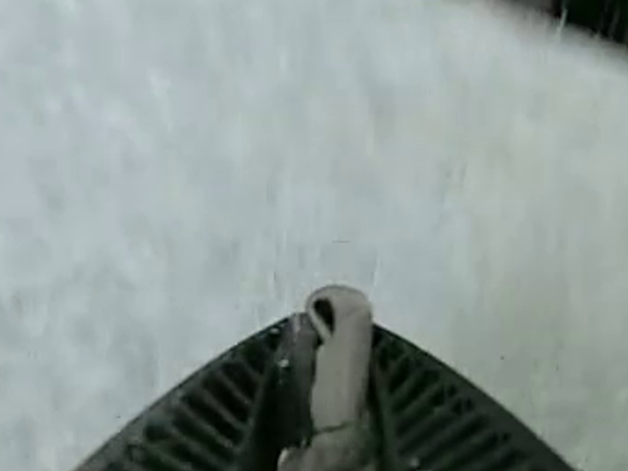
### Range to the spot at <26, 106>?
About 0.361 m

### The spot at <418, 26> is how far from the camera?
About 0.411 m

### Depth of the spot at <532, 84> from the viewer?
About 0.412 m

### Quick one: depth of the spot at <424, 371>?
About 0.116 m

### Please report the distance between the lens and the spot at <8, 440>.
About 0.317 m

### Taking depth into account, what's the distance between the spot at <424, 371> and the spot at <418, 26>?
About 0.322 m

